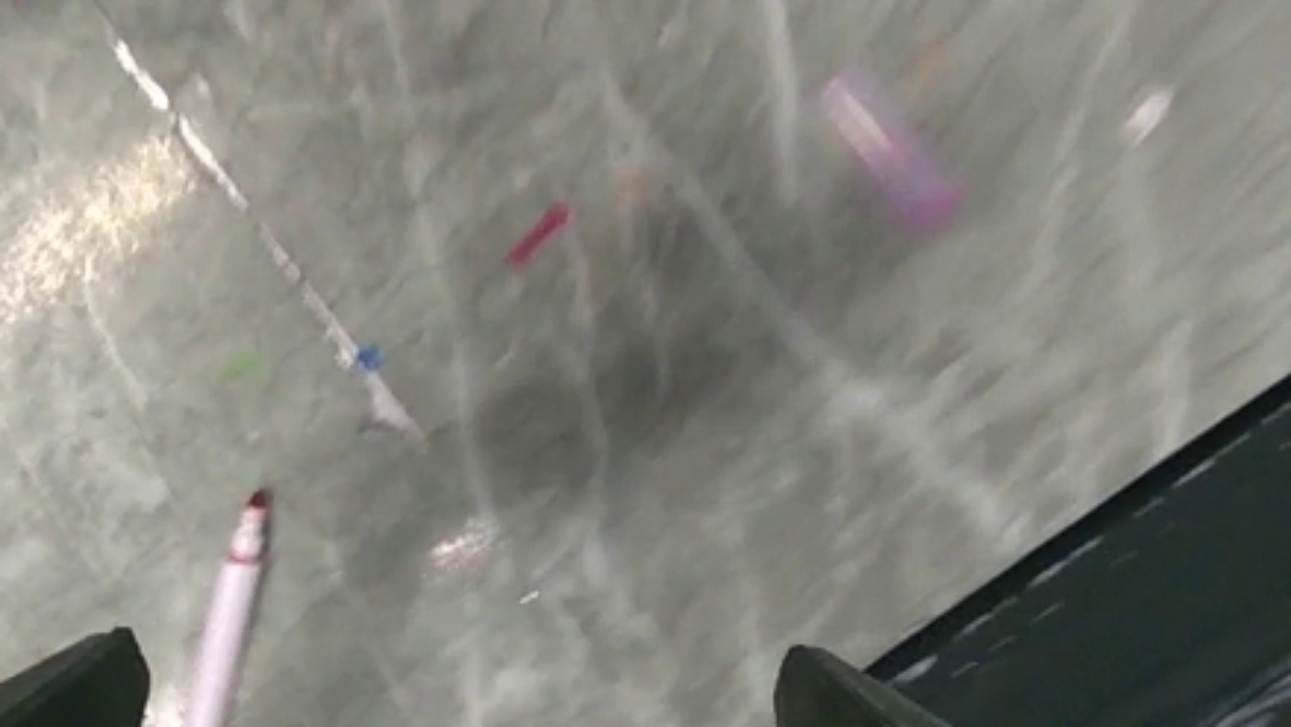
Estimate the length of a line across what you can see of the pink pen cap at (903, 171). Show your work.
Real size ≈ 4.0 cm
Endpoints: (831, 80), (945, 223)
Size in the image = √((945 − 831)² + (223 − 80)²) = 183 px
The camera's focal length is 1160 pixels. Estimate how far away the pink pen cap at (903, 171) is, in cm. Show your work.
Distance = focal length × real size ÷ size in the image = 1160 × 4.0 ÷ 183 = 25.4 cm
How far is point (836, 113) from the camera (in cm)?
24.5
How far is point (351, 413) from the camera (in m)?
0.25
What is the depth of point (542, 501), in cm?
26.1
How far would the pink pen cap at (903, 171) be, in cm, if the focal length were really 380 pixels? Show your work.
Distance = focal length × real size ÷ size in the image = 380 × 4.0 ÷ 183 = 8.3 cm
